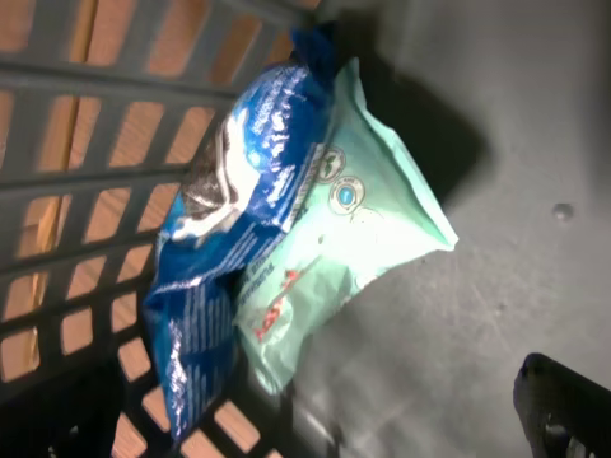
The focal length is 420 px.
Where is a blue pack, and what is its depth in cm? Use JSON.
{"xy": [238, 202], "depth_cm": 14.8}
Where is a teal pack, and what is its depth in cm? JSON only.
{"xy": [371, 224], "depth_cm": 14.0}
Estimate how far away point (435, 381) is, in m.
0.183
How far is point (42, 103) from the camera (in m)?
0.105
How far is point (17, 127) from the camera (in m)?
0.105
